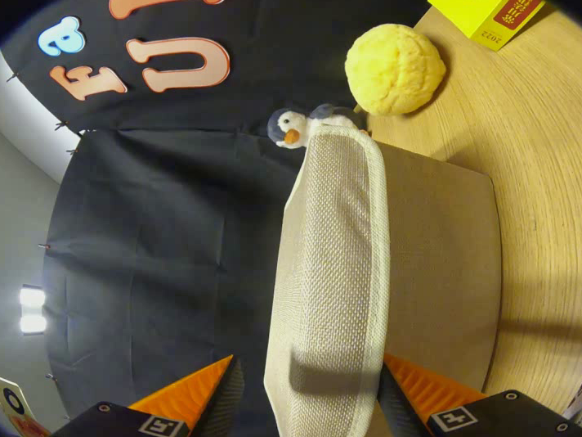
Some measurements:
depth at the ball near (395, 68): 25.7 centimetres
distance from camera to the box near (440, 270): 16.0 centimetres
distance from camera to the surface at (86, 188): 100.4 centimetres
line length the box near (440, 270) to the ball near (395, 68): 26.9 centimetres
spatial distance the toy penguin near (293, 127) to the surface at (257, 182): 57.9 centimetres
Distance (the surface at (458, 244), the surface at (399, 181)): 7.0 centimetres
